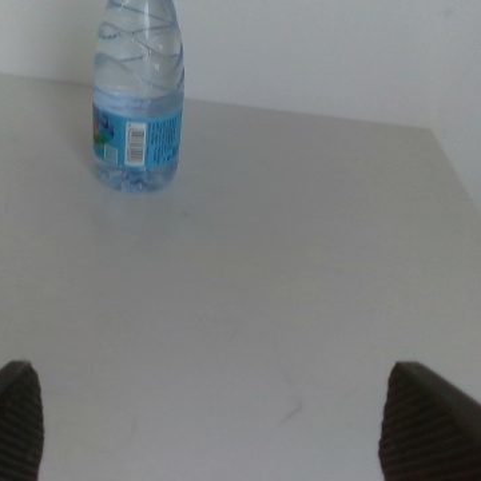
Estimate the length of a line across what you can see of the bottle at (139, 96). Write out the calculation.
Physical size ≈ 6.3 cm
Endpoints: (92, 96), (183, 96)
Size in pixels = 183 − 92 = 91 px
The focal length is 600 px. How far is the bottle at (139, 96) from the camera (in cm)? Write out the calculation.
Distance from the camera = focal length × physical size / size in pixels = 600 × 6.3 / 91 = 41.5 cm
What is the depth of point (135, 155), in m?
0.42
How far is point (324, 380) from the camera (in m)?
0.31
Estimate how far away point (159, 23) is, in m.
0.40
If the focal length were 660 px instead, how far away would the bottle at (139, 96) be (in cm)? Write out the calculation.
Distance from the camera = focal length × physical size / size in pixels = 660 × 6.3 / 91 = 45.7 cm
